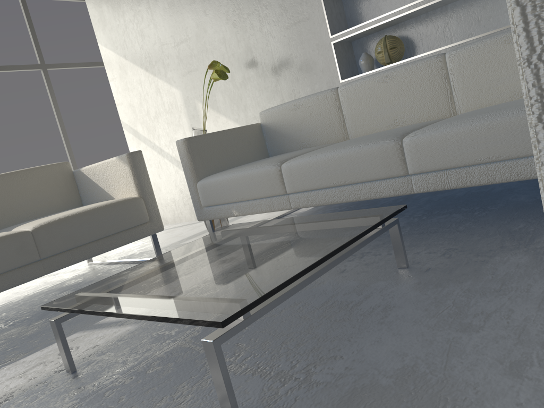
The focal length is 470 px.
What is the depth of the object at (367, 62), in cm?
268.3
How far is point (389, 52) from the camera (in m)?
2.518
